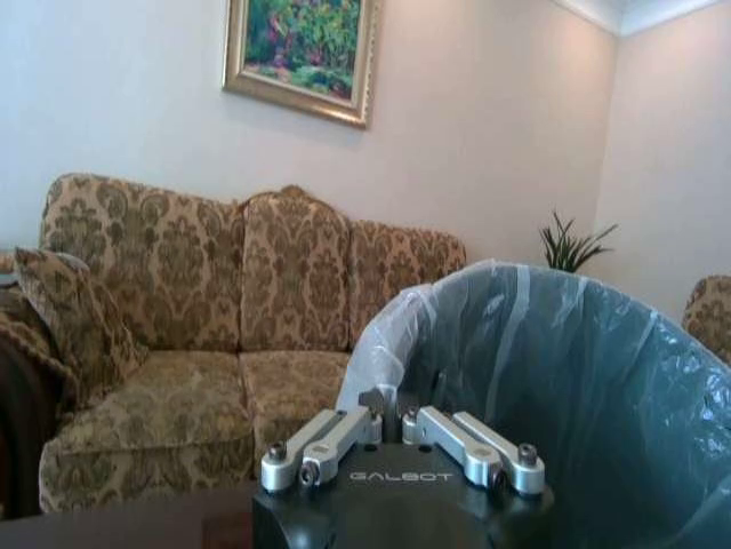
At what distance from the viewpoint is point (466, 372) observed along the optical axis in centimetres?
28.3

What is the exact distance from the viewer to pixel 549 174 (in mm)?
2860

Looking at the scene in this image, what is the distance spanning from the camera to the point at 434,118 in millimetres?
2377

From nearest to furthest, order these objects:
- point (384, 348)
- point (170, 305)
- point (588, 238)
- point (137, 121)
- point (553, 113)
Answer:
point (384, 348) < point (170, 305) < point (137, 121) < point (553, 113) < point (588, 238)

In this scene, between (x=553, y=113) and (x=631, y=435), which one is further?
(x=553, y=113)

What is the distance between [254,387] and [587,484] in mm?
1201

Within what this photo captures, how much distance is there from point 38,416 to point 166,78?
4.161 ft

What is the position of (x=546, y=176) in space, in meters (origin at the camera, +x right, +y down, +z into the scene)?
(1.351, -0.573, 2.844)

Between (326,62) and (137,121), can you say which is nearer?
(137,121)

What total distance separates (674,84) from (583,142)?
0.617 m

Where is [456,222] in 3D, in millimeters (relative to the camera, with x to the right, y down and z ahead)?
(580, -274, 2522)

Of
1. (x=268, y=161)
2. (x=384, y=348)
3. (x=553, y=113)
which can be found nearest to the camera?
(x=384, y=348)

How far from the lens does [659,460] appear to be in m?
0.253

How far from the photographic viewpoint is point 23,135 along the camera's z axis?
61.00 inches

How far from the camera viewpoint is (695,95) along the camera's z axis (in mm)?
2532

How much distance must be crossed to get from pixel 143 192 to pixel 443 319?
5.343 ft

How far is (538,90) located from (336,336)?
2.077m

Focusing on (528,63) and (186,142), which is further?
(528,63)

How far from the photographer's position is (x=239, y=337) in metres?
1.658

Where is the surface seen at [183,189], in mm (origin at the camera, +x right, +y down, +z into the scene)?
(-922, -319, 1810)

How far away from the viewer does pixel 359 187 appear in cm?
220.9

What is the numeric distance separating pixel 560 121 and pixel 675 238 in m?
1.012

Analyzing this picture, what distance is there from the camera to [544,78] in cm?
273.2
